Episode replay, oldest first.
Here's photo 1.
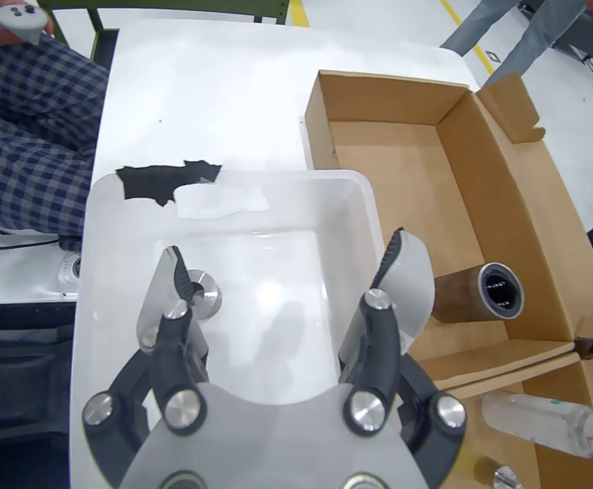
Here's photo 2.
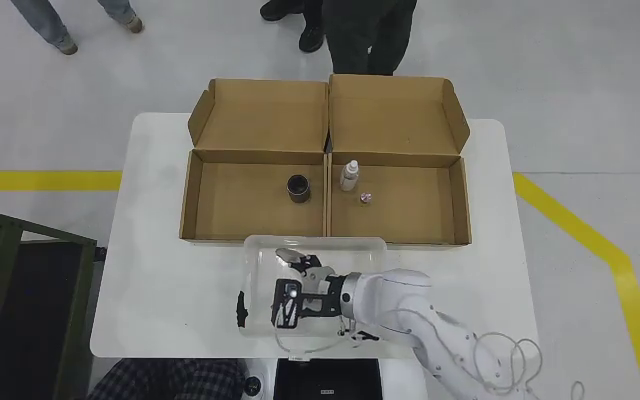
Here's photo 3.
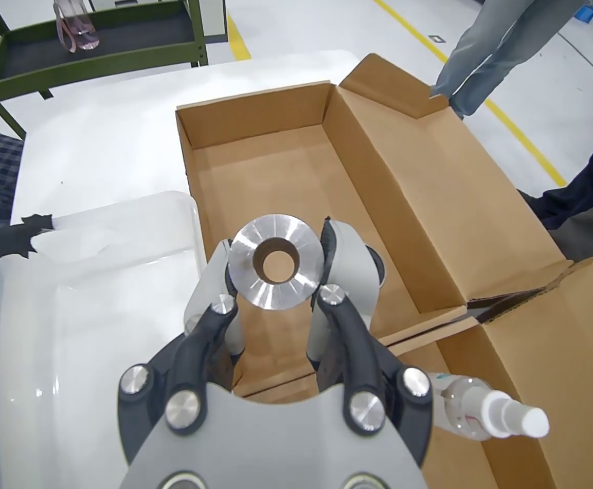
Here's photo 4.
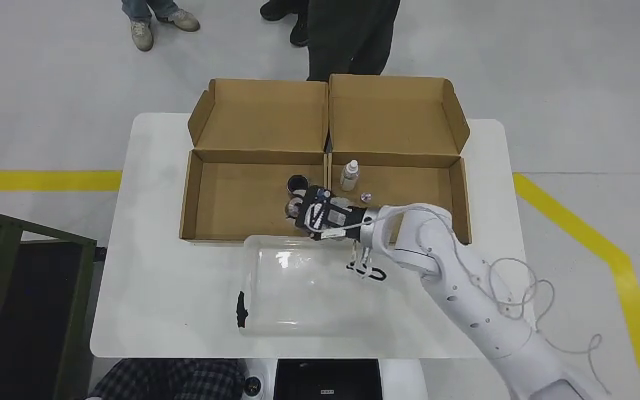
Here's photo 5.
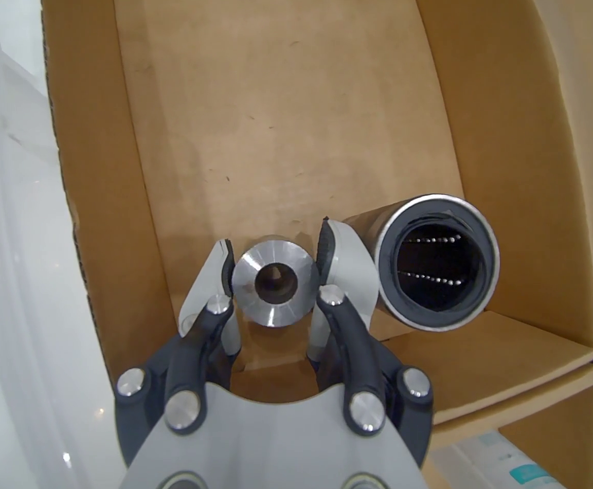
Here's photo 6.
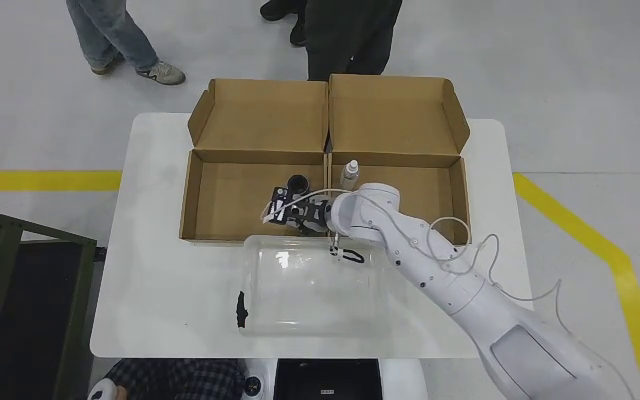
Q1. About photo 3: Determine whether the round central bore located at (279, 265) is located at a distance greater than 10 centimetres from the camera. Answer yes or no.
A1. yes

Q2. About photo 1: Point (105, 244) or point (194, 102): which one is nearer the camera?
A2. Point (105, 244) is closer to the camera.

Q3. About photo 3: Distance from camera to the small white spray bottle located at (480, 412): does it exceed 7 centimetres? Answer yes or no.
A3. yes

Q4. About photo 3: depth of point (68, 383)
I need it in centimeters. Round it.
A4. Maybe 22 centimetres.

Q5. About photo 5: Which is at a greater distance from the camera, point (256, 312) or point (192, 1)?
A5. Point (192, 1) is more distant.

